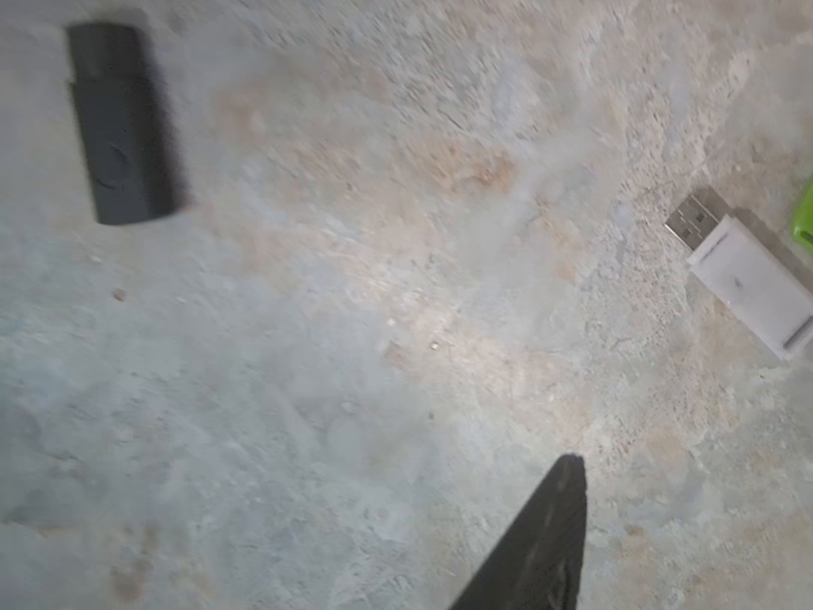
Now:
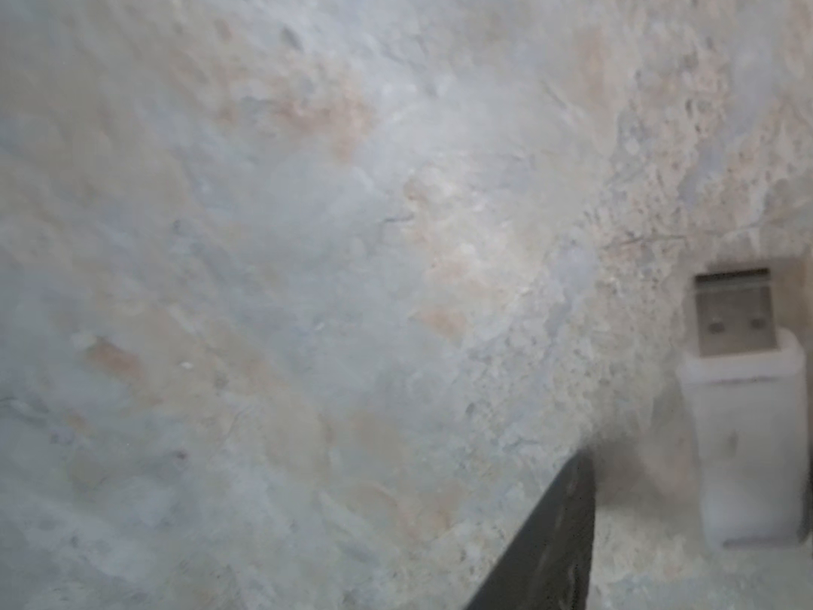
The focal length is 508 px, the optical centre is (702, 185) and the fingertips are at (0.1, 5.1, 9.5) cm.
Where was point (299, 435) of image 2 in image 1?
[496, 378]
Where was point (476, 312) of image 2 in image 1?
[579, 260]
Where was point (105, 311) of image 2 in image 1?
[394, 323]
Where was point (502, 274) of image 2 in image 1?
[588, 232]
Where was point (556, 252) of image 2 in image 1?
[613, 211]
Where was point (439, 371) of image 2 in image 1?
[566, 305]
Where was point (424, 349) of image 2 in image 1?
[557, 292]
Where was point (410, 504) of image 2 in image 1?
[563, 414]
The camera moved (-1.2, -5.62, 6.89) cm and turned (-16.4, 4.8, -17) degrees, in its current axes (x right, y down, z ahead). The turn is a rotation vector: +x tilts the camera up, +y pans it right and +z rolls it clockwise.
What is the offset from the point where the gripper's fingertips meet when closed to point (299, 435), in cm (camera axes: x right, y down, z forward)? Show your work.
Same point in image 1: (496, 378)
Lens distortion: small
With the camera's turn undone = (496, 378) rotated by (16.4, -4.8, 17) degrees = (430, 158)
Shift in y = 158 - 435 = -277 px
Pixels from centre = 158 - 185 = -27 px
Depth = (focal length * move down - pixels from centre * move ahead) / shift = (508 * (-5.62) - (-27) * 6.89) / (-277) = (-2854.96 - (-186.03)) / (-277) = -2668.93 / (-277) = 9.6 cm
Right of the camera ~ -7.6 cm
Down from the camera ~ 4.4 cm
Offset = (right, down, depth) - fingertips = (-7.6, 4.4, 9.6) - (0.1, 5.1, 9.5) = (-7.7, -0.7, 0.1) cm
If I closed now, would that point be between the fingertips? no
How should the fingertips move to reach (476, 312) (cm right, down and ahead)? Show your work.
Same point in image 1: (579, 260)
Lens distortion: small
With the camera's turn undone = (579, 260) rotated by (16.4, -4.8, 17) degrees = (537, 68)
Shift in y = 68 - 312 = -244 px
Pixels from centre = 68 - 185 = -117 px
Depth = (focal length * move down - pixels from centre * move ahead) / shift = (508 * (-5.62) - (-117) * 6.89) / (-244) = (-2854.96 - (-806.13)) / (-244) = -2048.83 / (-244) = 8.4 cm
Right of the camera ~ -3.7 cm
Down from the camera ~ 1.9 cm
Offset = (right, down, depth) - fingertips = (-3.7, 1.9, 8.4) - (0.1, 5.1, 9.5) = (-3.8, -3.2, -1.1) cm
If I closed now, would that point be between the fingertips? no
